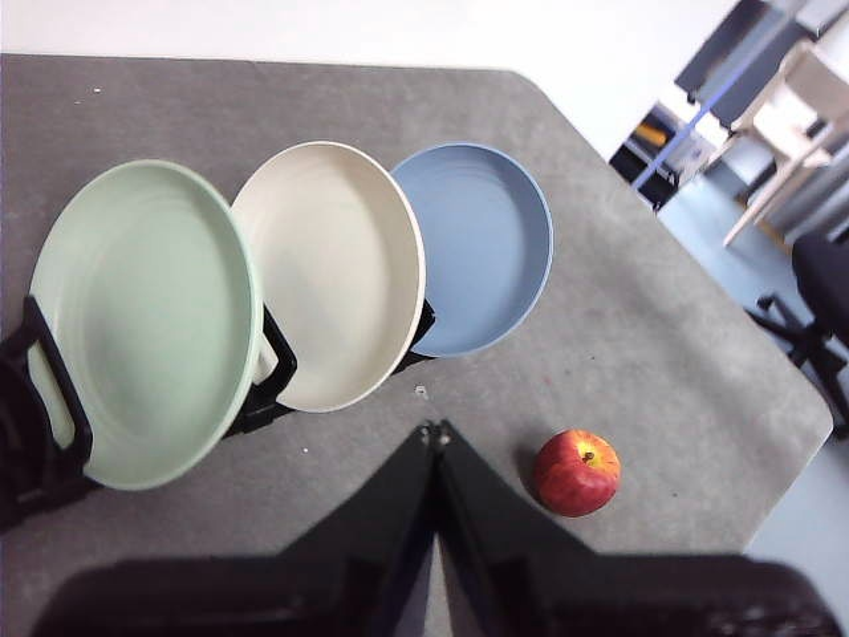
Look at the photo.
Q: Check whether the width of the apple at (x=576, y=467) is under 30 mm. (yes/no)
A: no
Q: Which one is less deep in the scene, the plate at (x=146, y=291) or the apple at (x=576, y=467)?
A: plate
